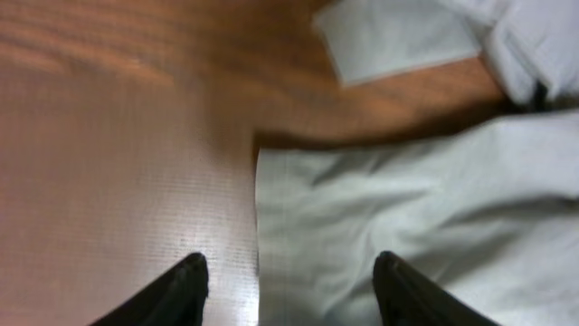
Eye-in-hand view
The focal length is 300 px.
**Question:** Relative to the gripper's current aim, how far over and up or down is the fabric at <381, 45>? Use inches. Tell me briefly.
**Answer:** Just 2.4 in right and 2.2 in up.

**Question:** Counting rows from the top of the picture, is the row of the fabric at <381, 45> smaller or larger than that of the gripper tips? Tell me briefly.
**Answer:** The row number is smaller for the fabric at <381, 45>.

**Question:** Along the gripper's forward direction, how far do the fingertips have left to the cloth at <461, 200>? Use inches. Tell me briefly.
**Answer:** Still 4.6 in.

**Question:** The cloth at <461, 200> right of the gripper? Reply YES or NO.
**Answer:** YES

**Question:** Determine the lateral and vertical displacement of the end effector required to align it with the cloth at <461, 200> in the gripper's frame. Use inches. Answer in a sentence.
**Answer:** The gripper should go 5.1 in right and 2.0 in down.

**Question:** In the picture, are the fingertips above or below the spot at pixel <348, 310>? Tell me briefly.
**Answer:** The fingertips appear above the spot at pixel <348, 310> in the picture.

